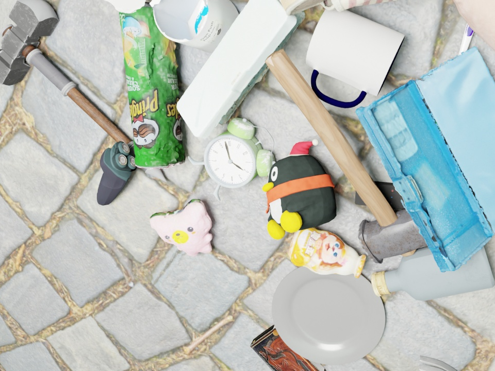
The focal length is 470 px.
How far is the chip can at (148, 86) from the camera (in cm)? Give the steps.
Edge pixels: (146, 5), (162, 168)
Real size across the line of sight: about 23.1 cm
Size in the image = sqrt((162 - 146)^2 + (168 - 5)^2) = 164 px
Depth = focal length * real size / size in the image = 470 * 23.1 / 164 = 66.2 cm
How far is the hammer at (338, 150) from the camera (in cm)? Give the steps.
Edge pixels: (272, 53), (391, 223)
Real size across the line of sight: about 26.3 cm
Size in the image = sqrt((391 - 272)^2 + (223 - 53)^2) = 208 px
Depth = focal length * real size / size in the image = 470 * 26.3 / 208 = 59.4 cm
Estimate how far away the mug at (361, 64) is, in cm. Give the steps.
Edge pixels: (366, 18), (329, 103)
Real size across the line of sight: about 11.4 cm
Size in the image = sqrt((366 - 329)^2 + (103 - 18)^2) = 93 px
Depth = focal length * real size / size in the image = 470 * 11.4 / 93 = 57.6 cm
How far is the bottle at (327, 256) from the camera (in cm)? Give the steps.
Edge pixels: (291, 241), (364, 266)
Real size across the line of sight: about 11.1 cm
Size in the image = sqrt((364 - 291)^2 + (266 - 241)^2) = 77 px
Depth = focal length * real size / size in the image = 470 * 11.1 / 77 = 67.8 cm
